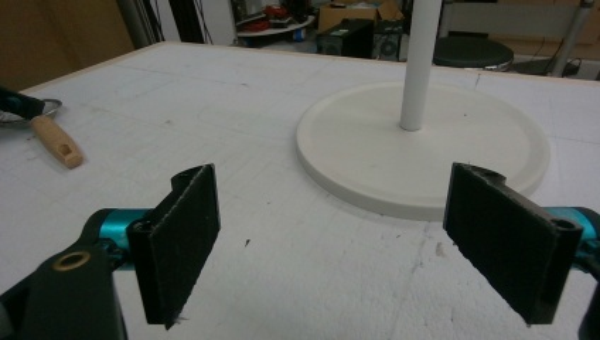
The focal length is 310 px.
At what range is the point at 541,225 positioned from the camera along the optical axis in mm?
64

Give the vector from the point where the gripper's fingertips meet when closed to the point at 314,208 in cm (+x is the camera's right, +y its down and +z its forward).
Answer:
(0.2, 2.2, 10.8)

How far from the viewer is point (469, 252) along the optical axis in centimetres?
9.1

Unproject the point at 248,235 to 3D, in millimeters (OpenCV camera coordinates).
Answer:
(-34, 44, 205)

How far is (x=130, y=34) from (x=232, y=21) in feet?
2.706

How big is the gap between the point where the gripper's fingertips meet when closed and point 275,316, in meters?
0.087

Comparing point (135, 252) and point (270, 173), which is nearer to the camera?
point (135, 252)

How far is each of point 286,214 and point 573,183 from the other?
0.675 ft

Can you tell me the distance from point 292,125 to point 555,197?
0.733 feet

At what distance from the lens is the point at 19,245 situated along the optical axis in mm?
217

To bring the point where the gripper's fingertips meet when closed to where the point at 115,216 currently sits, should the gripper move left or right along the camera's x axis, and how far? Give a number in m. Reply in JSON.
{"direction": "left", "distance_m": 0.054}

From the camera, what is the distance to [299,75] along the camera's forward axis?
1.414 feet

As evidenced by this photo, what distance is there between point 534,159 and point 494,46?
108.1 cm

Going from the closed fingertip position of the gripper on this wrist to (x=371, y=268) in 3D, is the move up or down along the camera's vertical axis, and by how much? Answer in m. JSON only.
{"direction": "down", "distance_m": 0.051}

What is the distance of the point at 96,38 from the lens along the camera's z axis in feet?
5.450

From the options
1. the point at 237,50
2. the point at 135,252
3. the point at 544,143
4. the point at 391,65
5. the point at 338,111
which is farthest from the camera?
the point at 237,50

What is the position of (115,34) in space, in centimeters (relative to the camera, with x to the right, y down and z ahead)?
(-105.3, -76.8, 174.2)

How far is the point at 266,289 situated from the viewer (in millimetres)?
173

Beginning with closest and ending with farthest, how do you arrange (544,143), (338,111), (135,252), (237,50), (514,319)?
(135,252), (514,319), (544,143), (338,111), (237,50)

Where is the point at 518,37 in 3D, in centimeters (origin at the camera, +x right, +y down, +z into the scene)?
(126.0, -75.9, 175.7)

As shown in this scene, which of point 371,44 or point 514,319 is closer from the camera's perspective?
point 514,319

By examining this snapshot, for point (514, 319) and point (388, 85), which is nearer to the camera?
point (514, 319)

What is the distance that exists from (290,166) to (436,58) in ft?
3.187

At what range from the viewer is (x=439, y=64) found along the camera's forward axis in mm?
1025

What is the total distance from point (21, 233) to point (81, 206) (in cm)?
4.0

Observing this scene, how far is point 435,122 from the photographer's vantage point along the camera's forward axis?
278 millimetres

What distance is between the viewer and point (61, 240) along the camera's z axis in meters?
0.218
